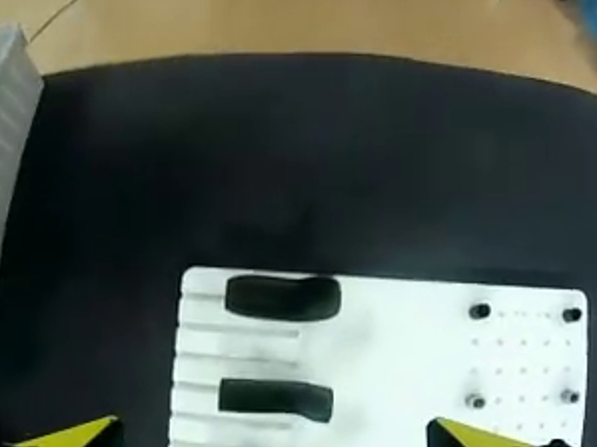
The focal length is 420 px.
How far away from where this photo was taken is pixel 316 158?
12.03 inches

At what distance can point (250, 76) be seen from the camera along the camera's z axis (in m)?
0.331

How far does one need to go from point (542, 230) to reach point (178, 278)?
271 mm

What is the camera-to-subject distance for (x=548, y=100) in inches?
12.79

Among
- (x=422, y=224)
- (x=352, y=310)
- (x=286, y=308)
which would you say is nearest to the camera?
(x=286, y=308)

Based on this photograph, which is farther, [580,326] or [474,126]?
[474,126]

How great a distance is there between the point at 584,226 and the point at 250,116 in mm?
280

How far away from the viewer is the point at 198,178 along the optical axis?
30.2 cm

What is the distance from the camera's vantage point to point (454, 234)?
0.286 m

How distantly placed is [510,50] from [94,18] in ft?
4.994

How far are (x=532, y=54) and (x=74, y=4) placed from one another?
176.7cm

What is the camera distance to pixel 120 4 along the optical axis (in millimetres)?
1383

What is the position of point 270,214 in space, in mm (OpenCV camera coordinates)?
(-19, -6, 292)

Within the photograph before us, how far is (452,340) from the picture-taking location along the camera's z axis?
25.7cm

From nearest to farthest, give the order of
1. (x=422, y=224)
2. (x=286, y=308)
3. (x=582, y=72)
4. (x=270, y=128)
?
(x=286, y=308) → (x=422, y=224) → (x=270, y=128) → (x=582, y=72)

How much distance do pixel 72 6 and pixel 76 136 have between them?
156.5 centimetres

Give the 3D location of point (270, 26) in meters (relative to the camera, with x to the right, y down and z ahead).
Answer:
(-0.089, -0.661, 1.302)

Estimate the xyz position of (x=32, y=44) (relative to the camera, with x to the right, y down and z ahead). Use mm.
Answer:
(-1054, -764, 1355)

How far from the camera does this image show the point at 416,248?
0.928ft

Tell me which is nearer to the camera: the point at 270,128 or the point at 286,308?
the point at 286,308

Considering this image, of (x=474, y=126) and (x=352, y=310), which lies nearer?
(x=352, y=310)

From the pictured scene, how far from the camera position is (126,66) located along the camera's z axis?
0.341 meters

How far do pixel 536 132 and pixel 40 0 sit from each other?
1999 millimetres
